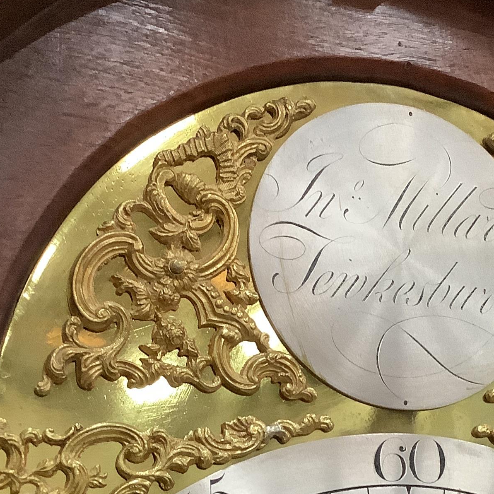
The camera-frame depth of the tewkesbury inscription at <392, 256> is 46.8 centimetres.
